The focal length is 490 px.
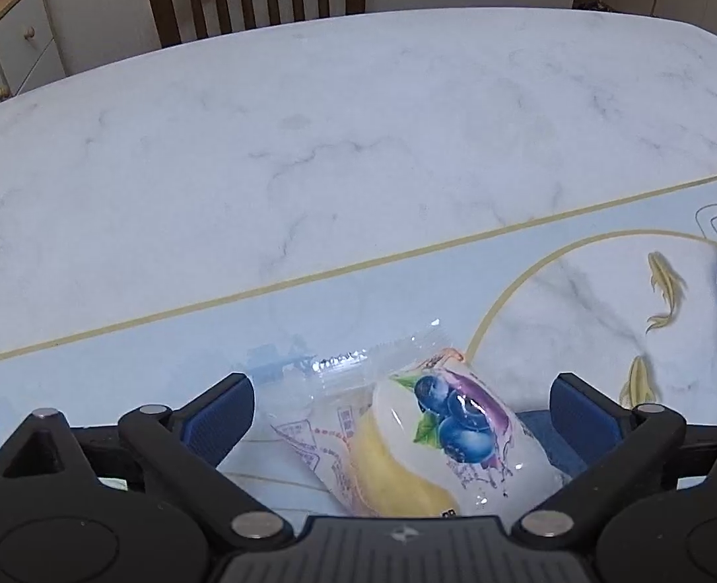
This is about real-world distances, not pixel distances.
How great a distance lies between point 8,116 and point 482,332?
1.476ft

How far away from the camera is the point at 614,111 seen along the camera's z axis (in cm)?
31.7

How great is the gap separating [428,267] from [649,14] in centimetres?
276.2

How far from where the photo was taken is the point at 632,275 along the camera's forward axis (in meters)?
0.222

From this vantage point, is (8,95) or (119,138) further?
(8,95)

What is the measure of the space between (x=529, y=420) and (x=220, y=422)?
0.119 m

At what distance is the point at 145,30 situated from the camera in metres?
0.895

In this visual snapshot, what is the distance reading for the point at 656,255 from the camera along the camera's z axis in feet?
0.753

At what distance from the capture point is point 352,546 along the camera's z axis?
0.058m

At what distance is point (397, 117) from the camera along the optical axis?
310 mm

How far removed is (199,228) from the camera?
0.252 m

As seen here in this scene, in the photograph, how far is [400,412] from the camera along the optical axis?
138 mm

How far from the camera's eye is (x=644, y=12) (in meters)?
2.035

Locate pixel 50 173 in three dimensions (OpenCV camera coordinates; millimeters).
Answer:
(-220, -79, 293)

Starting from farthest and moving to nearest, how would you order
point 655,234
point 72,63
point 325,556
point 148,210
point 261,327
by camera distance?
1. point 72,63
2. point 148,210
3. point 655,234
4. point 261,327
5. point 325,556

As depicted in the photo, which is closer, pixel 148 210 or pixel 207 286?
pixel 207 286

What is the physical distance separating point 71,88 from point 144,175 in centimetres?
19.4

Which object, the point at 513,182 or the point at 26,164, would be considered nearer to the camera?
the point at 513,182

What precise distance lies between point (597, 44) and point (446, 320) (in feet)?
1.199

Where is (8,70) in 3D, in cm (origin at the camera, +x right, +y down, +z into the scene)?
(-59.9, -35.0, 61.1)

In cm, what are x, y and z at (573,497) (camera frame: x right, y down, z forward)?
(3.2, 3.2, 6.5)

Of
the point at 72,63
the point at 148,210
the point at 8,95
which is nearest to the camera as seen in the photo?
the point at 148,210

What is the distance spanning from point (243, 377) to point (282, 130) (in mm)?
208
